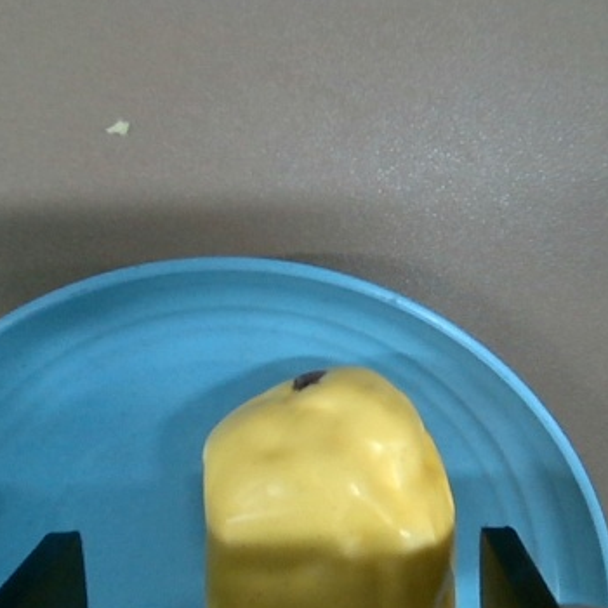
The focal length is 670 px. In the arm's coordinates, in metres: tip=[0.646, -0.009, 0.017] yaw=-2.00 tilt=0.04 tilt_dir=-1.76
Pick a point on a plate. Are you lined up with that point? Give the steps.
Plate: at (66, 419)
Spot straight below the gripper: (283, 544)
Gap right in the picture ≈ -0.056 m
Gap up in the picture ≈ 0.028 m
Picture right, in the arm's axes = (cos(yaw), sin(yaw)) = (cos(-2.00), sin(-2.00)) = (-0.416, -0.909)
Picture up, in the arm's axes = (-sin(yaw), cos(yaw)) = (0.909, -0.416)
Move = gap right × picture right + gap up × picture up = -0.056 × (-0.416, -0.909) + 0.028 × (0.909, -0.416) = (0.049, 0.039) m
Target = tip + move = (0.646, -0.009) + (0.049, 0.039) = (0.695, 0.030) m
Distance to move = √(0.049² + 0.039²) = 0.063 m
Lined up (within 0.02 m)? 0.063 ≥ 0.02, so no
